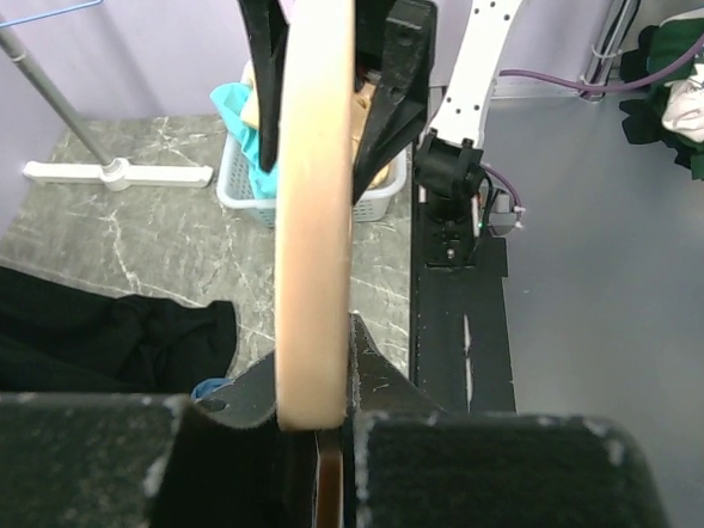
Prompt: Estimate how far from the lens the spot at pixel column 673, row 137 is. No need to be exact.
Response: 28 in.

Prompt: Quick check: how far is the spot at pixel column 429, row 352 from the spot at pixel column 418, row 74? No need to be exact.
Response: 16 in.

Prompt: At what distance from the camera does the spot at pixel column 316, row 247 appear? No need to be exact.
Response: 3 in.

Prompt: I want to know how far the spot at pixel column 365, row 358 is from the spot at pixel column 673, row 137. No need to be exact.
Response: 32 in.

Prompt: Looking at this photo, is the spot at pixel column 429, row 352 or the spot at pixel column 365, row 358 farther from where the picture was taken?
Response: The spot at pixel column 429, row 352.

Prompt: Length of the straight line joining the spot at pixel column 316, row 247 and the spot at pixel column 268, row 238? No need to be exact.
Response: 26 in.

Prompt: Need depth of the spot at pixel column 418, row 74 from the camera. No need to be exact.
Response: 11 in.

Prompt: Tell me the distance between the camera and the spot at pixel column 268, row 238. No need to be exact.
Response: 29 in.

